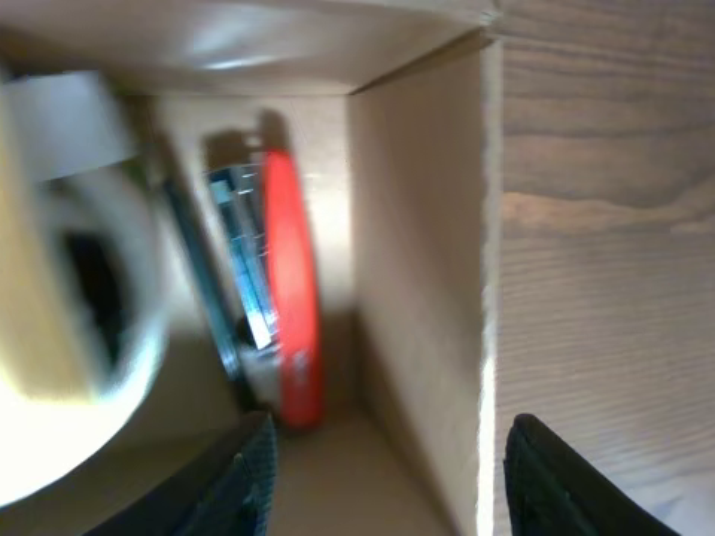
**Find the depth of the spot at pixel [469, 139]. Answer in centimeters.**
10.6

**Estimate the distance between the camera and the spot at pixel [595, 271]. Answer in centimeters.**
24.4

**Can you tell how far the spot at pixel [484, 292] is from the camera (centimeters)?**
10.8

